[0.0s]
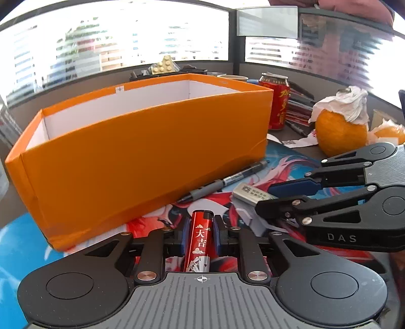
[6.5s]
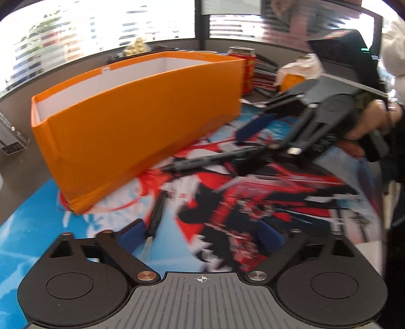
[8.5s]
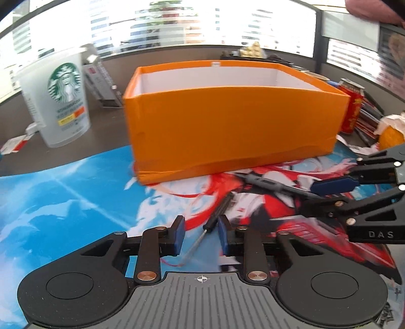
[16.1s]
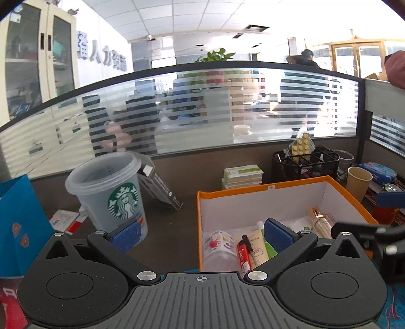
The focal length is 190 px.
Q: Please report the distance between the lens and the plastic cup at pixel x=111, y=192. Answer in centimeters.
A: 29.8 cm.
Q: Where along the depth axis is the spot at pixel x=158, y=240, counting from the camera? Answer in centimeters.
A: 38.6 cm.
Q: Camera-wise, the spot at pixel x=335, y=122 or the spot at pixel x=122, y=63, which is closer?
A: The spot at pixel x=335, y=122.
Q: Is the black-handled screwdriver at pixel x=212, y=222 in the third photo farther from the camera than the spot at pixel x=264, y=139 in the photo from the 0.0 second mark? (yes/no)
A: No.
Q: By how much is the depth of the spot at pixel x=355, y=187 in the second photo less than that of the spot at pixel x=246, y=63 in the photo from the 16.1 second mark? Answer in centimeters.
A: 21.0 cm.
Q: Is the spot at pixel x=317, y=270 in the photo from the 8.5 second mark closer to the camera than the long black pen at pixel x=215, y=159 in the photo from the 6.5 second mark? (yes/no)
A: Yes.
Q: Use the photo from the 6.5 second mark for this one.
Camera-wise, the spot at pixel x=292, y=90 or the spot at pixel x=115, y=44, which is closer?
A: The spot at pixel x=292, y=90.
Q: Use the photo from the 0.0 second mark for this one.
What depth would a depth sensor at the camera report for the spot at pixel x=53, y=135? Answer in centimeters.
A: 23.2 cm.
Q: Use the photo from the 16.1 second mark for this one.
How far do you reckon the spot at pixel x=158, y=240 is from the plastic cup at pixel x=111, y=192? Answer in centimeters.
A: 15.5 cm.
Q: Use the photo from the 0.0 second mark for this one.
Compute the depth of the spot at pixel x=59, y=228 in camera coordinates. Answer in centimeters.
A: 12.4 cm.
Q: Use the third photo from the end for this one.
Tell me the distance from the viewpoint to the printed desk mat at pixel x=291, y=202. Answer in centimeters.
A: 18.0 cm.
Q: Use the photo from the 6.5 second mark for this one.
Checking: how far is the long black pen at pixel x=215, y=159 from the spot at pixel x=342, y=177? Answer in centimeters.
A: 17.8 cm.
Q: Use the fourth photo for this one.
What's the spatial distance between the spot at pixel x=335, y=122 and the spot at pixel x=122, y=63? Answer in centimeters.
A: 405.2 cm.
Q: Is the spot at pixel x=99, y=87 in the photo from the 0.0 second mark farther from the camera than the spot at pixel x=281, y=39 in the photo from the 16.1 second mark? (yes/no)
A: No.
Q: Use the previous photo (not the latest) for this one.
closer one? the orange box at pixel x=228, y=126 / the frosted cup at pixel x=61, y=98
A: The orange box.
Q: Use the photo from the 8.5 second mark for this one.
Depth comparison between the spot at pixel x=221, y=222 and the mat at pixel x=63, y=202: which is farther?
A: The mat at pixel x=63, y=202.
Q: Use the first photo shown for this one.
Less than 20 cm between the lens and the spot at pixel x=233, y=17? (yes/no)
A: No.
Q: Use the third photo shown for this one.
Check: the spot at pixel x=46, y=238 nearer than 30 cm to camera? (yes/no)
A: Yes.
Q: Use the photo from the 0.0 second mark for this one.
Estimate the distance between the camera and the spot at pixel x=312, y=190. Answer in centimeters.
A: 15.9 cm.
